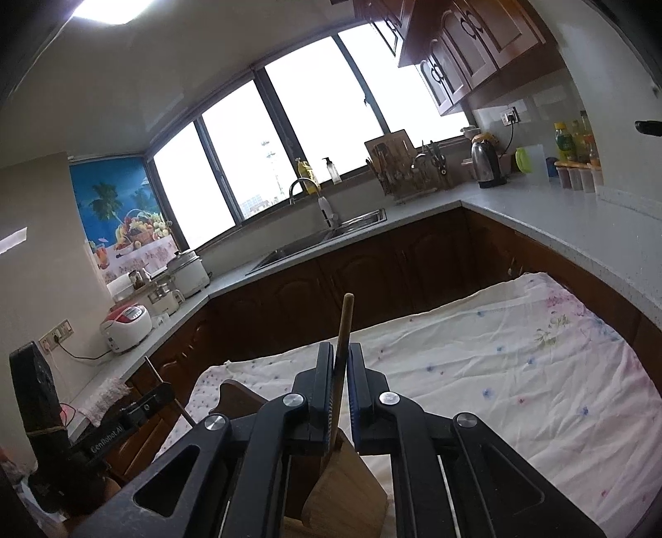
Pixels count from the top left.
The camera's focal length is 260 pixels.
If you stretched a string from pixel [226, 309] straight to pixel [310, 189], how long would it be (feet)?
about 3.0 ft
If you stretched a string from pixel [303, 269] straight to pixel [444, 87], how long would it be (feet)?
about 4.2 ft
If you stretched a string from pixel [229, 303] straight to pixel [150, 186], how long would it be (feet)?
about 5.2 ft
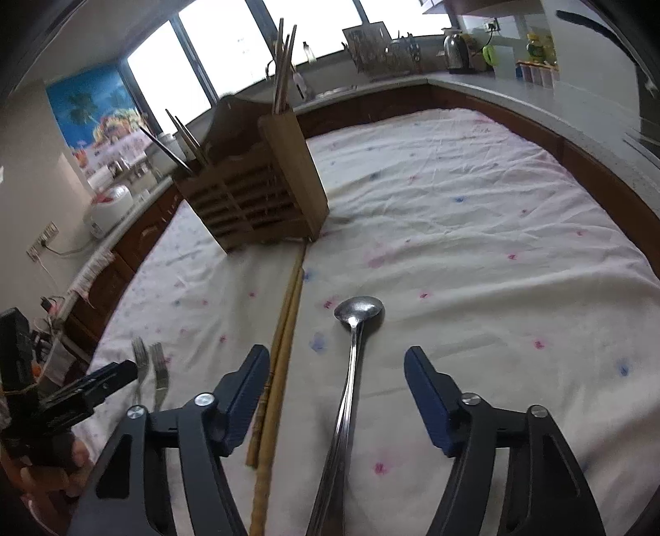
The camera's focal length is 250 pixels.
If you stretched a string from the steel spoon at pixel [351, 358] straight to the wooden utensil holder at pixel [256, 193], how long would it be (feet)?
about 0.6 ft
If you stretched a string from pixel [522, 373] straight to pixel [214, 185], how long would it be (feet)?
about 1.0 ft
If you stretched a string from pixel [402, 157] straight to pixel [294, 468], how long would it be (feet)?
about 1.3 ft
